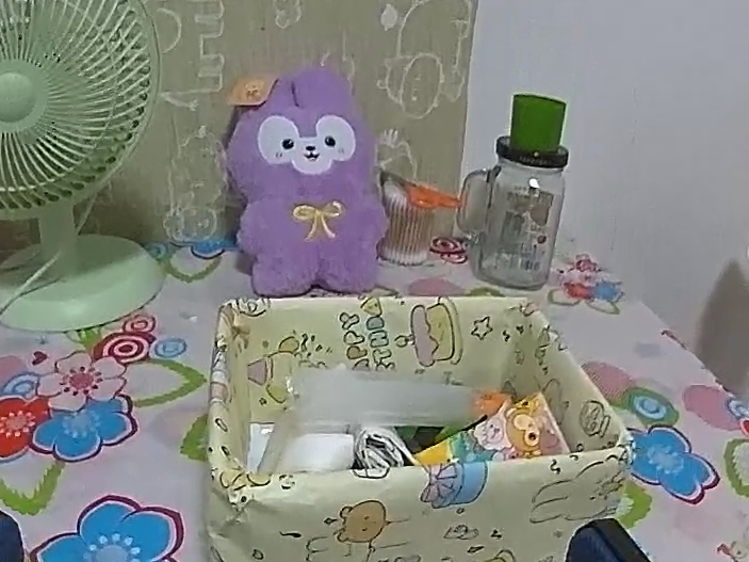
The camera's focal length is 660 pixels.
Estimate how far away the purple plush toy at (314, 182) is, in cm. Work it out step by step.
Physical size ≈ 12.5 cm
Opposite edges: (242, 193), (376, 174)
Apparent size = √((376 − 242)² + (193 − 174)²) = 135 px
Distance = focal length × physical size ÷ apparent size = 660 × 12.5 ÷ 135 = 61.1 cm
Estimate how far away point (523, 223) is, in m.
0.586
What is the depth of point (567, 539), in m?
0.289
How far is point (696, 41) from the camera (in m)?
0.639
